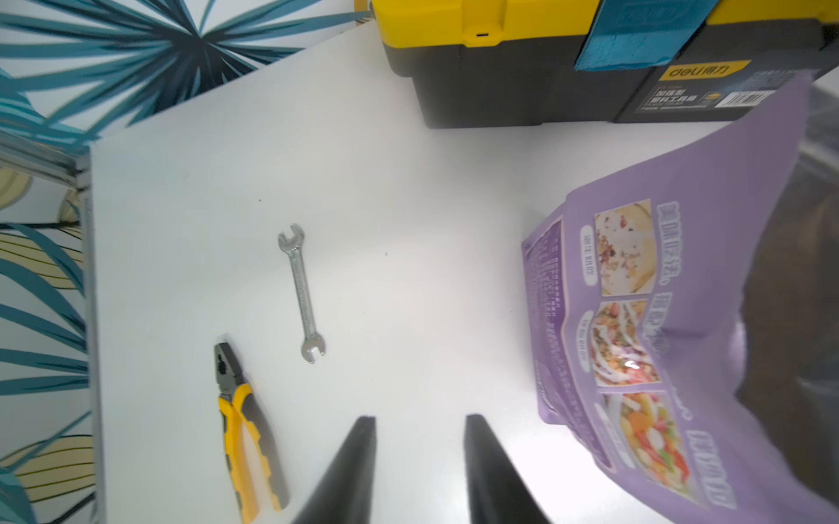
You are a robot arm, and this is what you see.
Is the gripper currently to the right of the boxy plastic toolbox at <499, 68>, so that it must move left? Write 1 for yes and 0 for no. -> 0
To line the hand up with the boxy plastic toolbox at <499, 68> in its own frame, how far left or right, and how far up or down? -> right: 65 millimetres, up: 111 millimetres
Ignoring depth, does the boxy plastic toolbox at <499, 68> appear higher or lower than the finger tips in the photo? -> higher
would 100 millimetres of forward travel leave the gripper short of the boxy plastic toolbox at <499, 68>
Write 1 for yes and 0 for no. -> 1
